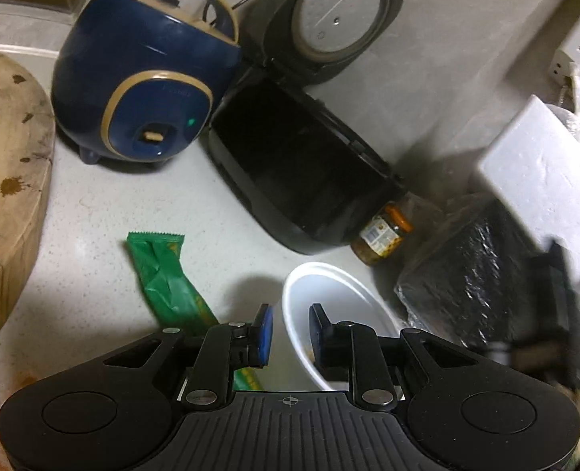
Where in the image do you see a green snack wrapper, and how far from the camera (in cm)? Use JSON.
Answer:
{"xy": [165, 282], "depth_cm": 22.2}

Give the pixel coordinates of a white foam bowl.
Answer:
[328, 294]

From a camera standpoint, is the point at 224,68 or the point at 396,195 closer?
the point at 224,68

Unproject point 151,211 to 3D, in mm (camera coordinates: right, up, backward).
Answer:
(-153, 26, -303)

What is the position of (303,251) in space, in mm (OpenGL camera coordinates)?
(20, -24, -441)

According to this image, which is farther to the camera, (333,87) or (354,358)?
(333,87)

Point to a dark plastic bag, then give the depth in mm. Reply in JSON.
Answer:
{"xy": [472, 278], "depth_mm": 414}

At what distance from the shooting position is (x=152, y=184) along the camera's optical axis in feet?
1.09

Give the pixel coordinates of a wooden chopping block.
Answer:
(1, 167)

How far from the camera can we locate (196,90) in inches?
10.22

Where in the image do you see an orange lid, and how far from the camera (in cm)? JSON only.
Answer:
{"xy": [398, 218], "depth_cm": 54.0}

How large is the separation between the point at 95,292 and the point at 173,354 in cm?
16.6

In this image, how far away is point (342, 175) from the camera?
14.43 inches

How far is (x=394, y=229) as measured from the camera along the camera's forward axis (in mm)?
542

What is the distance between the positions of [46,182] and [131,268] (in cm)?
10.7

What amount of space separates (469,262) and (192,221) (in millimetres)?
417

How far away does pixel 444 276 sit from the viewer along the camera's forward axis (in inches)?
17.43

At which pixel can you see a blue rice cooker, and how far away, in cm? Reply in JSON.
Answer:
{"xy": [137, 95], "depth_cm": 22.2}

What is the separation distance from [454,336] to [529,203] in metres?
0.25

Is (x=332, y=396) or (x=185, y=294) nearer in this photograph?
(x=332, y=396)

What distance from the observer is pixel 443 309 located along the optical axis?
444 millimetres

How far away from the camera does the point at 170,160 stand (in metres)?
0.39

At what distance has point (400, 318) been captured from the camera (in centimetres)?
50.2
